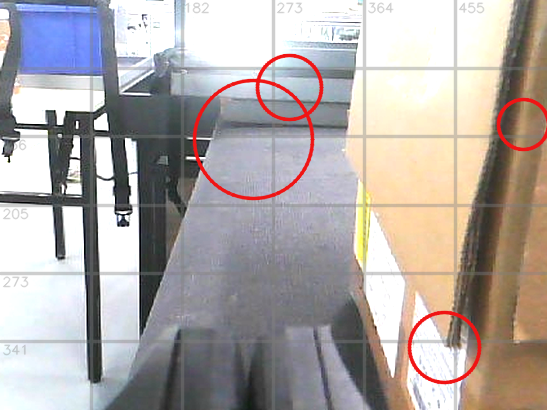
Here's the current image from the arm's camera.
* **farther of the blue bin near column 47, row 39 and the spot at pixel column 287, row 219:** blue bin near column 47, row 39
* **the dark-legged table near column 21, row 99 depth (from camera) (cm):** 142
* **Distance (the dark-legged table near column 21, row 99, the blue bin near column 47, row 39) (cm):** 20
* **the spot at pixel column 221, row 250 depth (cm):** 60
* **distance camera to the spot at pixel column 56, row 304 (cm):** 194
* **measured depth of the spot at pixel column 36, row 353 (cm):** 169
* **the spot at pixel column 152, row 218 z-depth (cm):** 166
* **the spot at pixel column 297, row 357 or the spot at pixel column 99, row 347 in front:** spot at pixel column 297, row 357
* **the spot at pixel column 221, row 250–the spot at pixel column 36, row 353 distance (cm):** 129
